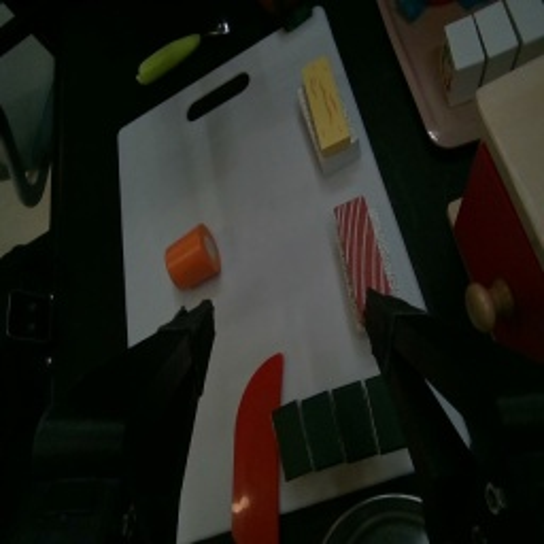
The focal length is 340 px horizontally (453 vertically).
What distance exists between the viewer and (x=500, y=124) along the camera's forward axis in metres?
0.17

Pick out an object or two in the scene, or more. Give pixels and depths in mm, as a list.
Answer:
- white cutting board (234, 173): 335 mm

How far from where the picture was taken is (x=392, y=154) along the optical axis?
28.9 centimetres

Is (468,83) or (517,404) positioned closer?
(517,404)

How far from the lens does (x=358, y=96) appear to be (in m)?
0.32

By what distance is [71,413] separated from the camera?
0.07 metres

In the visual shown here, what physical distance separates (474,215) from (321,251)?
116mm

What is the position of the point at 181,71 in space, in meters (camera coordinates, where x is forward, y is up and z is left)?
(0.402, 0.184, 0.109)

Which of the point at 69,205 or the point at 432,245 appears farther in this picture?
the point at 69,205

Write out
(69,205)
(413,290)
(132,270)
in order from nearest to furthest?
(413,290)
(132,270)
(69,205)

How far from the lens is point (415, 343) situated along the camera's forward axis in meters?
0.10

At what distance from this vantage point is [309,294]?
10.99 inches

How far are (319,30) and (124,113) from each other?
0.25 m

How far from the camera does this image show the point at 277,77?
0.35 meters

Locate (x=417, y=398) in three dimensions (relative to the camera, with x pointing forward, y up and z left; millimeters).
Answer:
(115, -32, -50)

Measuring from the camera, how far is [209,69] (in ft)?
1.27

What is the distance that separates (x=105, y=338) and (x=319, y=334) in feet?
0.74

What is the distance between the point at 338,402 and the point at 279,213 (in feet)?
0.47
